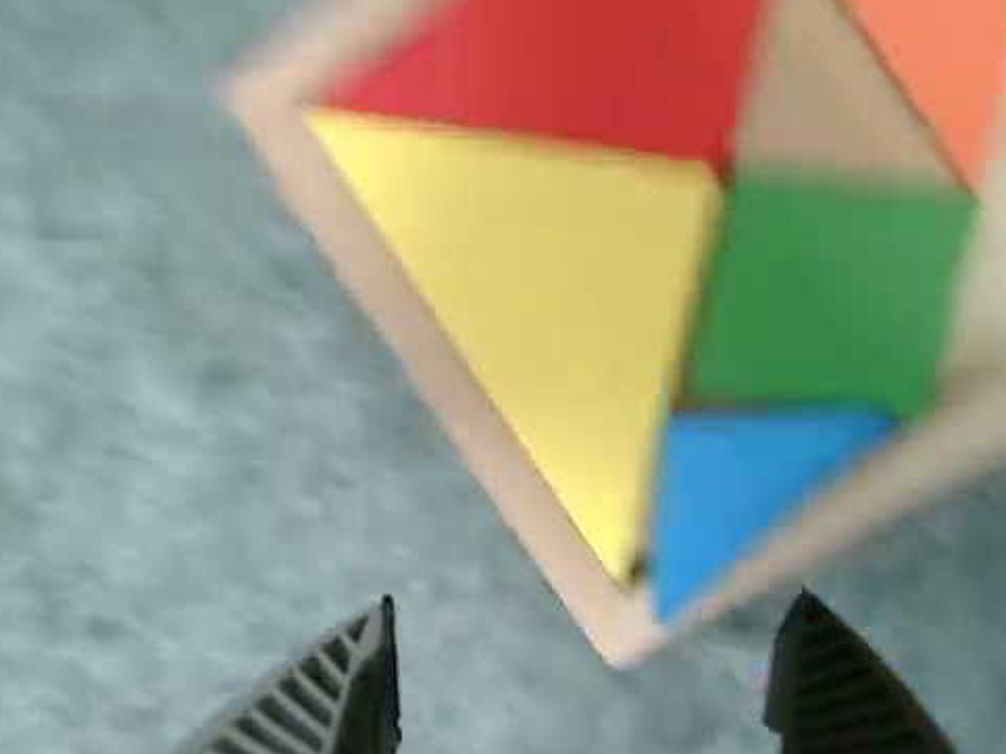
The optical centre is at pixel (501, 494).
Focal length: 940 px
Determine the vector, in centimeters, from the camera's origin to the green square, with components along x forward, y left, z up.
(14.5, -5.1, 3.3)
